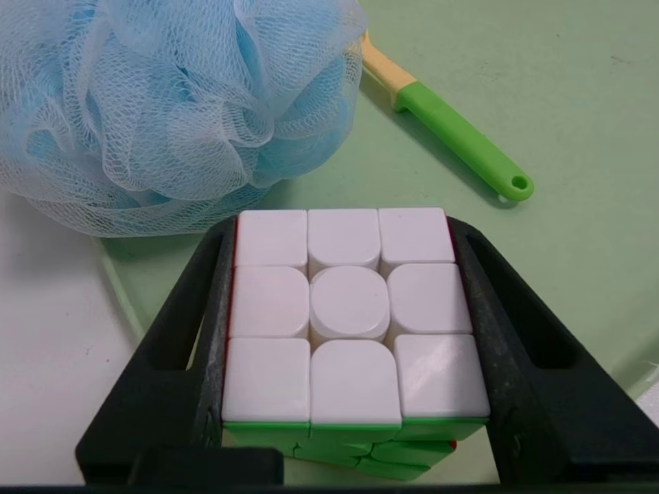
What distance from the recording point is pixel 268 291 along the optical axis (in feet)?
0.337

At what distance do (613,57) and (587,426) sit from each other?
24.1 centimetres

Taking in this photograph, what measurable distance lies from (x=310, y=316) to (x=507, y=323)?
41 millimetres

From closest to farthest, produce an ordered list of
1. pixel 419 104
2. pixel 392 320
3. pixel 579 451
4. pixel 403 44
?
pixel 579 451 < pixel 392 320 < pixel 419 104 < pixel 403 44

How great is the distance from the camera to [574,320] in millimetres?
164

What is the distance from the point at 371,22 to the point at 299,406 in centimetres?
24.0

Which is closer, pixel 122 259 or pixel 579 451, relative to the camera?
pixel 579 451

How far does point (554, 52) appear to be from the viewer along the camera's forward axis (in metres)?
0.245

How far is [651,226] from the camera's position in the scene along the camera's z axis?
0.185 metres

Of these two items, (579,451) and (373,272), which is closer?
(579,451)

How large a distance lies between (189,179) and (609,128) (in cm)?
19.5

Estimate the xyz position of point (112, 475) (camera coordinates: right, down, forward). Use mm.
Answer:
(-31, 33, 61)

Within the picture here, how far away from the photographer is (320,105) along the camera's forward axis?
0.437 feet

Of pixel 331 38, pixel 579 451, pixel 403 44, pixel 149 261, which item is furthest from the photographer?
pixel 403 44

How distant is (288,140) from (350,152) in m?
0.071

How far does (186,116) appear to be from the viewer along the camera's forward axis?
116mm

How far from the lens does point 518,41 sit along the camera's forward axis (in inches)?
9.82

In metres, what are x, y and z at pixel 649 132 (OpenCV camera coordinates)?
(0.147, -0.053, 0.212)

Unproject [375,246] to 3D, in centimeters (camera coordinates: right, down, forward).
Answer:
(1.1, 0.0, 11.1)

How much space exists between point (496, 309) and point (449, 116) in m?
0.131

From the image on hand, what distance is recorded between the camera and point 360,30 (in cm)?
13.0

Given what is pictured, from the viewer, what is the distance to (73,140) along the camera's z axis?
0.116 meters

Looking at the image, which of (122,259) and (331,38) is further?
(122,259)
